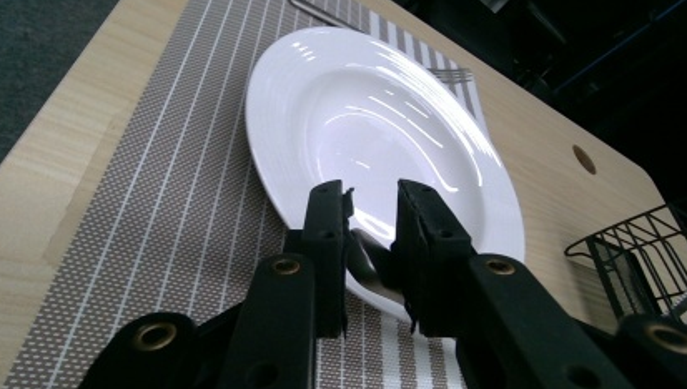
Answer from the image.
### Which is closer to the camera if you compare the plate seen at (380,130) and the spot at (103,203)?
The spot at (103,203).

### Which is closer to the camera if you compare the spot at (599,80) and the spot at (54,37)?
The spot at (54,37).

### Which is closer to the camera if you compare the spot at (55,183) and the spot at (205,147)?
The spot at (55,183).

